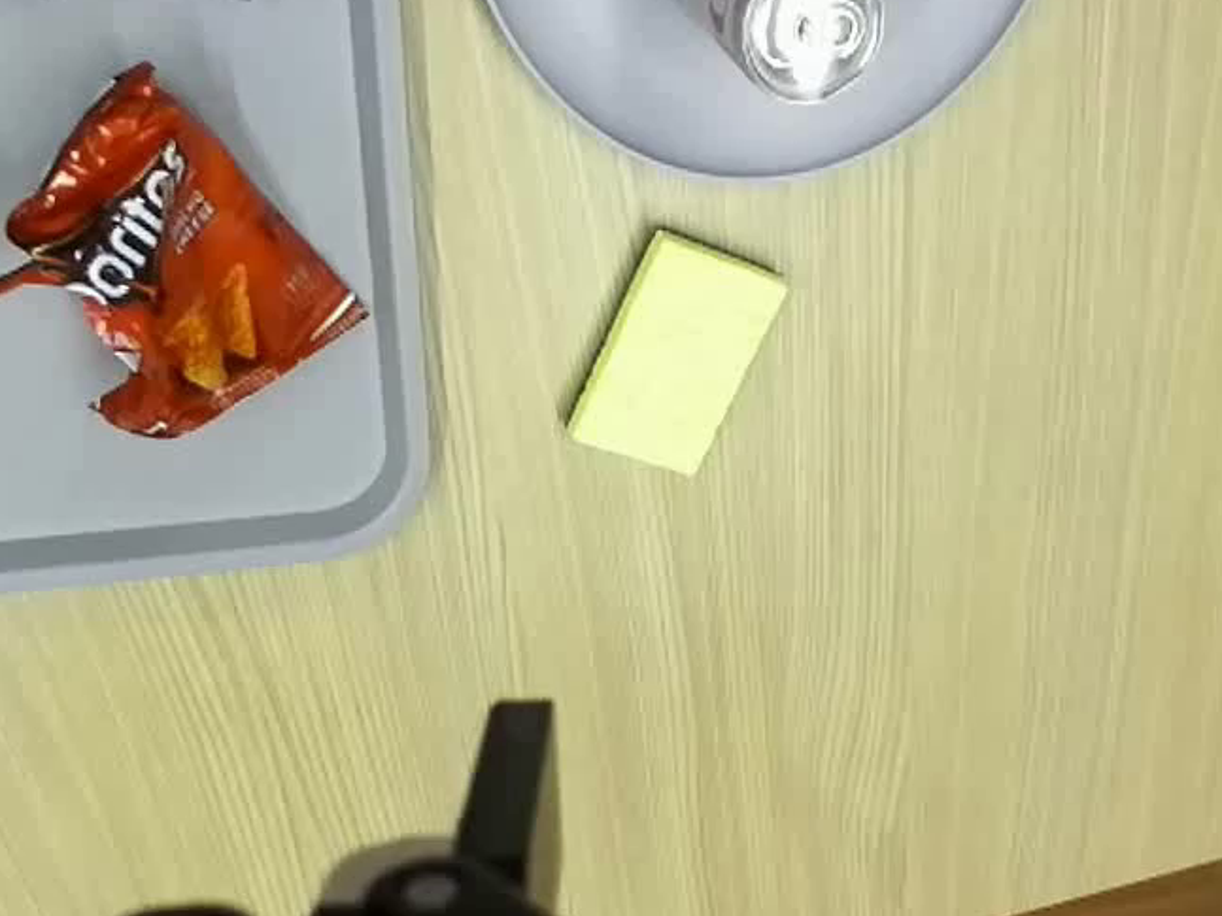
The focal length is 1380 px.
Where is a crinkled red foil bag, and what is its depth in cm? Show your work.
Location: (150, 231)
Endpoints: (51, 168), (254, 392)
Apparent size = sqrt((254 - 51)^2 + (392 - 168)^2) = 302 px
Real size: about 11.8 cm
Depth = focal length * real size / apparent size = 1380 * 11.8 / 302 = 53.9 cm
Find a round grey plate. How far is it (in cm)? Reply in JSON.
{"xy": [627, 61], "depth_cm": 59.4}
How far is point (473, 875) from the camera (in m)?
0.115
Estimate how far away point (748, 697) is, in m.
0.821
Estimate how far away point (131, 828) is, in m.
0.761
